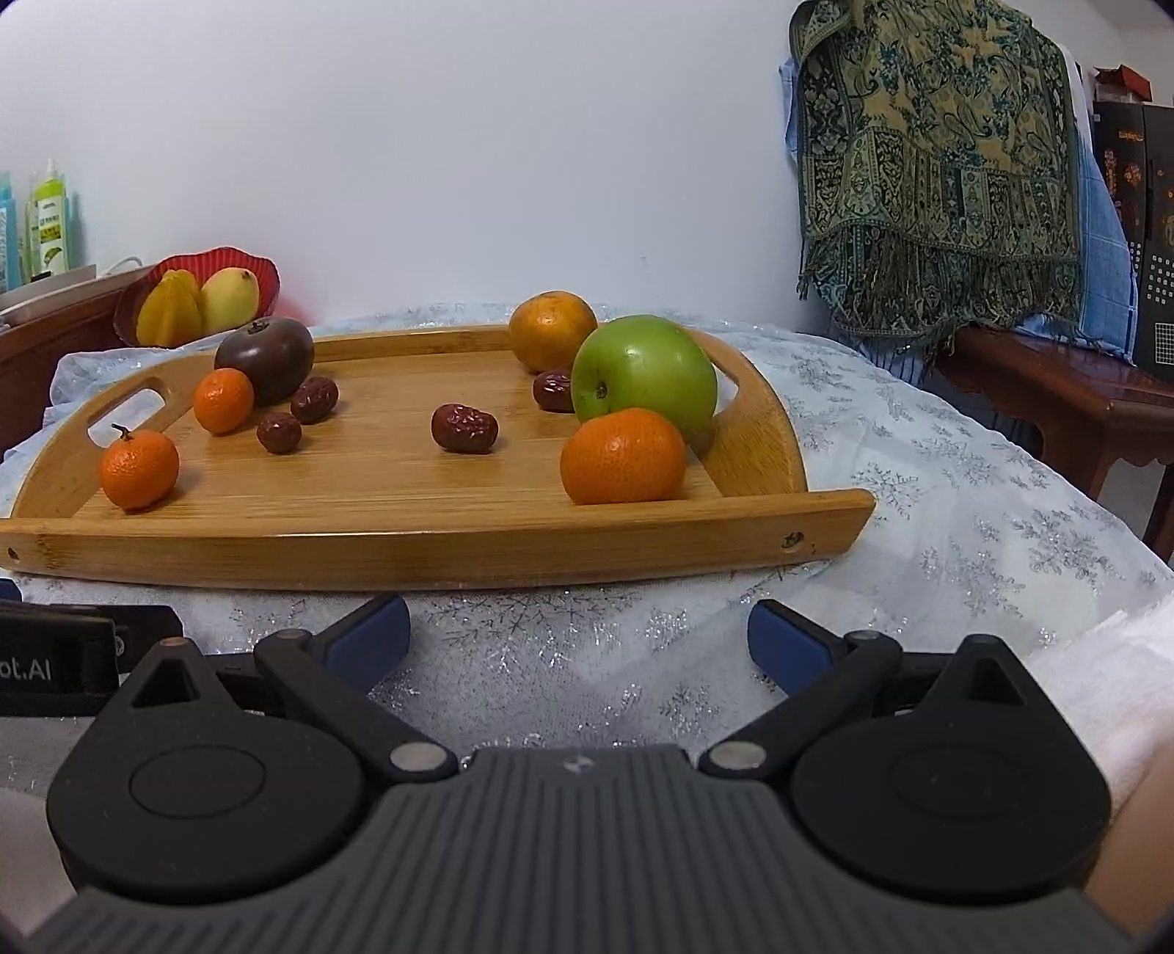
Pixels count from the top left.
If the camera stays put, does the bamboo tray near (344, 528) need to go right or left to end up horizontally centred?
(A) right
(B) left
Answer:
A
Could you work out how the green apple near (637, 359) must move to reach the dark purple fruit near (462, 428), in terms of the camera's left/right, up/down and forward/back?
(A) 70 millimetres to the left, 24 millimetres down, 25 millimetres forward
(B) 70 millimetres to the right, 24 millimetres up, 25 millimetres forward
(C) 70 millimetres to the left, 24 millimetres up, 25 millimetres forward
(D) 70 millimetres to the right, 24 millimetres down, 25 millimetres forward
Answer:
A
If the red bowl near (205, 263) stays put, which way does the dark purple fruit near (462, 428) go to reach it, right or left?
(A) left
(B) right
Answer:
A
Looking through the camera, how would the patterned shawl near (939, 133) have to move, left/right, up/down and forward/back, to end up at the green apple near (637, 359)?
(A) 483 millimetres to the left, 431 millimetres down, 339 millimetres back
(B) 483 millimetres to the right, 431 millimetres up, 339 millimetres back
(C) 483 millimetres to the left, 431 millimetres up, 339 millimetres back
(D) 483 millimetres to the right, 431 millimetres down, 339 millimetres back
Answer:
A
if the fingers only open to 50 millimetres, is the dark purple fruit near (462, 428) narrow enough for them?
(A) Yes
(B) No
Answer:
A
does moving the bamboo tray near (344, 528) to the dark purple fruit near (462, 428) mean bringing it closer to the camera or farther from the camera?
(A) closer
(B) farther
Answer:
B
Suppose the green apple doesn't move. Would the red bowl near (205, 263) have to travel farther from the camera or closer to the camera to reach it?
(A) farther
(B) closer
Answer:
B
